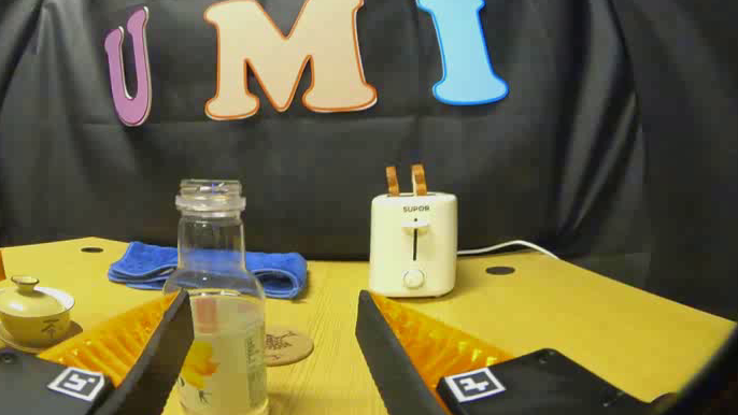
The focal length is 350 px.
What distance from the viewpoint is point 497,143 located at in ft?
2.273

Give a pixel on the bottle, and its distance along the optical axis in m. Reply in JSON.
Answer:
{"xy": [223, 312], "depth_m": 0.159}

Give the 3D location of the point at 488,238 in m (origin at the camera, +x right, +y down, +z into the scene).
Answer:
(0.263, 0.082, 0.724)

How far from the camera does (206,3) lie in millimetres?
621

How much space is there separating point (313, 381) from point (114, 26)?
1.020 metres

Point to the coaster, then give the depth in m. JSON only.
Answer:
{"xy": [286, 345], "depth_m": 0.328}

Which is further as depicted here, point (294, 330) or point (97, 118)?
point (97, 118)

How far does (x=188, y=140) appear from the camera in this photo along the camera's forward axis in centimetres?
68.8

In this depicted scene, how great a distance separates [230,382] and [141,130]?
2.517 ft

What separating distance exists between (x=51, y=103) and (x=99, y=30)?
1.008 feet

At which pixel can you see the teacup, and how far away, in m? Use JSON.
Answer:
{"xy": [30, 312], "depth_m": 0.178}

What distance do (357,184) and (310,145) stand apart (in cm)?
13.3

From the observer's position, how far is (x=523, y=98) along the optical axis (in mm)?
676

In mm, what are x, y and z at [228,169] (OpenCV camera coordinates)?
(-303, -90, 700)

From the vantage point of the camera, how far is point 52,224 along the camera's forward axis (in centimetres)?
73.1

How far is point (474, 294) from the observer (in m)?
0.481

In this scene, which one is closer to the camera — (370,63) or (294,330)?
(294,330)

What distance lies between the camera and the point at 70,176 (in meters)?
0.700

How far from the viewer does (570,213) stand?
0.713 meters
